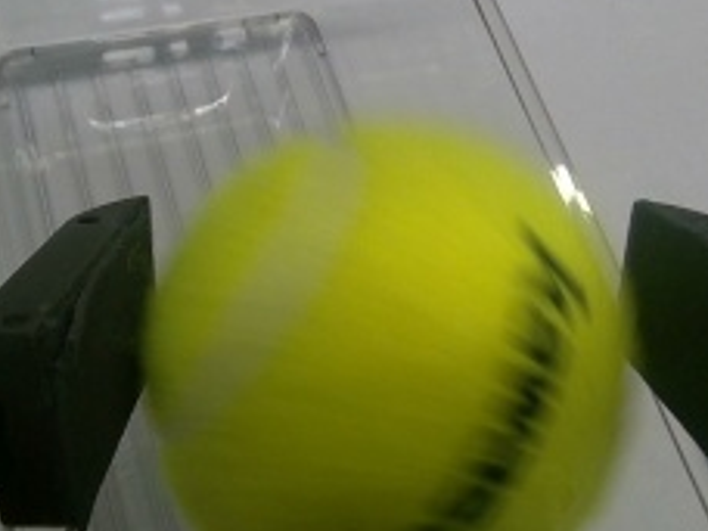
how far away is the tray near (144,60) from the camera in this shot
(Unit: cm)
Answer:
19.4cm
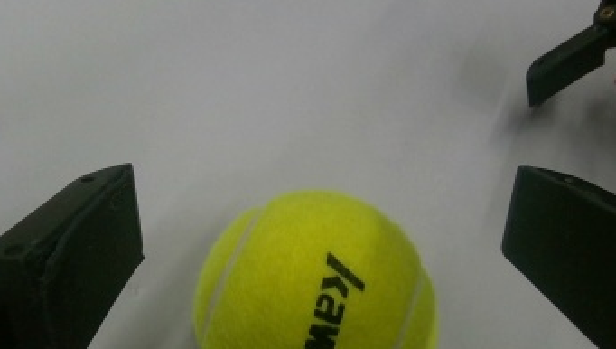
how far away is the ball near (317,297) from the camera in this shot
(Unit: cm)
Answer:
8.3cm
